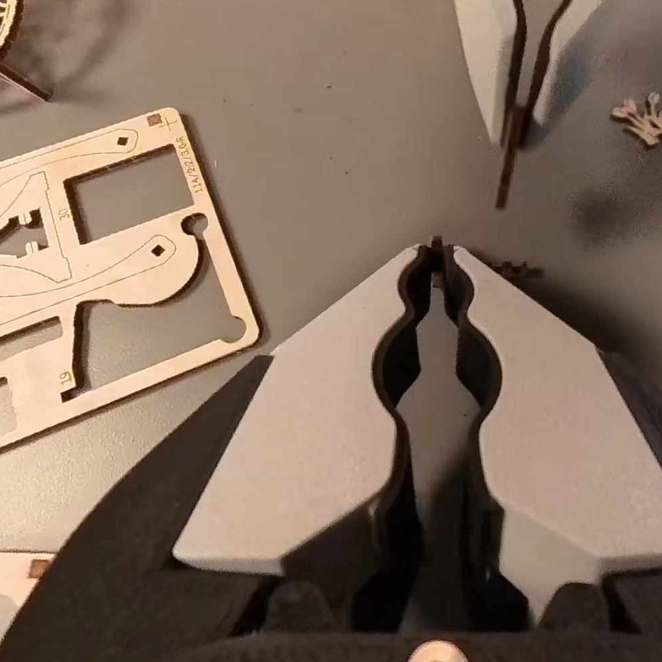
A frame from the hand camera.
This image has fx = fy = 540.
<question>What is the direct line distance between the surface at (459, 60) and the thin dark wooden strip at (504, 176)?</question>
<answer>80 millimeters</answer>
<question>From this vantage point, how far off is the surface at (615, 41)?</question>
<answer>179 millimeters</answer>
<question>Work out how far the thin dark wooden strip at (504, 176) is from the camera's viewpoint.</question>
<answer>132 millimeters</answer>
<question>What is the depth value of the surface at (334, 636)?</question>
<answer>58 millimeters</answer>
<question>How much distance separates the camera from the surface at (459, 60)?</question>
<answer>187 millimeters</answer>
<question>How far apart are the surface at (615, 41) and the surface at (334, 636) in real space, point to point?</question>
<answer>213 millimeters</answer>
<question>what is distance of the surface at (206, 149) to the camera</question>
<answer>192 millimeters</answer>
